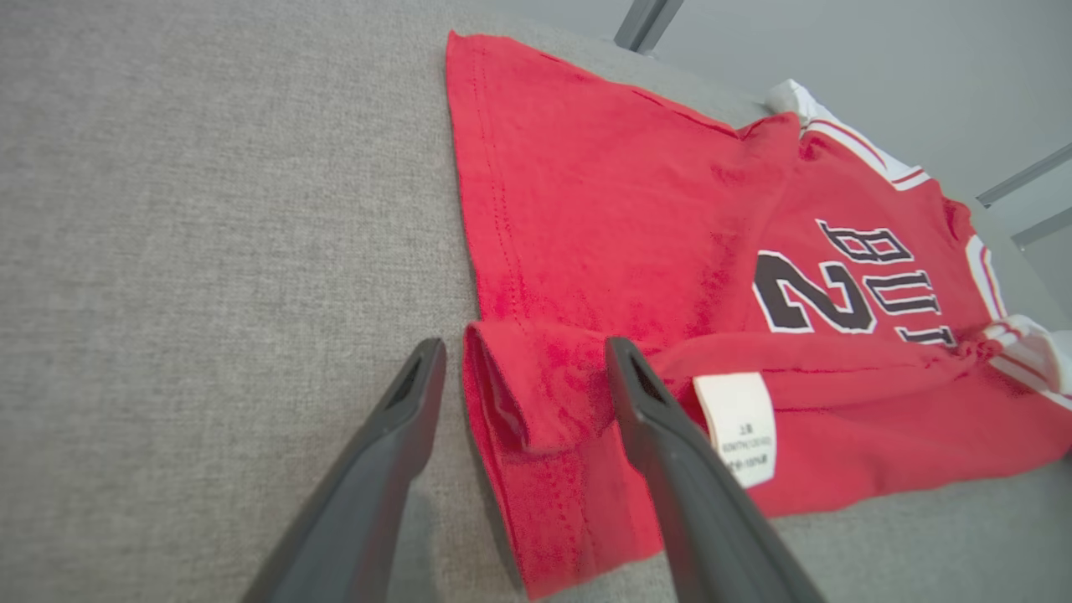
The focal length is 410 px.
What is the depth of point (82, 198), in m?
0.106
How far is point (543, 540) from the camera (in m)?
0.103
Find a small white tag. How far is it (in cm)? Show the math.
Pixel: (734, 399)
Endpoints: (726, 375), (760, 482)
Span in the image = √((760 − 726)² + (482 − 375)²) = 112 px
Physical span ≈ 3.1 cm
Distance from the camera = focal length × physical span ÷ span in the image = 410 × 3.1 ÷ 112 = 11.3 cm
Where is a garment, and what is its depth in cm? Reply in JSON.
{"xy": [754, 245], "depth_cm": 18.1}
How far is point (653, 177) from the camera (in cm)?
19.0
